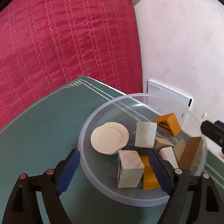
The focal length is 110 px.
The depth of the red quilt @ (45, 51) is 380 mm.
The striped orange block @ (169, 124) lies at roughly 177 mm from the camera.
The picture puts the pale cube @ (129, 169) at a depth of 114 mm.
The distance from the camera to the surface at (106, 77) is 651 mm.
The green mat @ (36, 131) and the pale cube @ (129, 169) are 288 mm apart.
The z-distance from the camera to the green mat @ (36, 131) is 259 mm.
